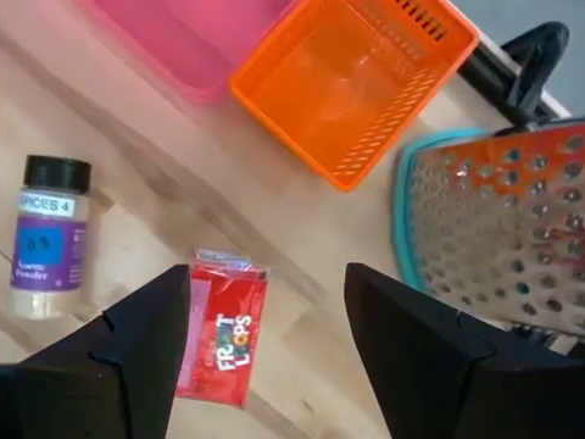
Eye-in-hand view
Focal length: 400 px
Operator: After rotating this photo by 360 degrees, is the metal grater to the left or right of the spice jar?
Robot: right
Operator: Relative to the gripper, which way, right or left in the camera view, is the spice jar's sideways misalignment?
Robot: left
